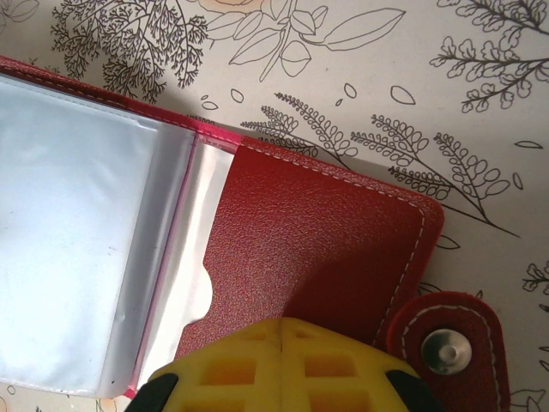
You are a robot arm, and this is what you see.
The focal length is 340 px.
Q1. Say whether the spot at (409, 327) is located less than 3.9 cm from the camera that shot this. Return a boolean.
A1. False

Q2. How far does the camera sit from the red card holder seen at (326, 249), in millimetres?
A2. 87 mm.

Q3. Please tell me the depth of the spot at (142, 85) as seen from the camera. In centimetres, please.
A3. 11.8 cm.

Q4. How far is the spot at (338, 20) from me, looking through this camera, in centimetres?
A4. 8.8 cm.

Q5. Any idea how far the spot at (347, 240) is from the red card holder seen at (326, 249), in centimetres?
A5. 0.6 cm.

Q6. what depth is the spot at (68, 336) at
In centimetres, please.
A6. 10.9 cm.

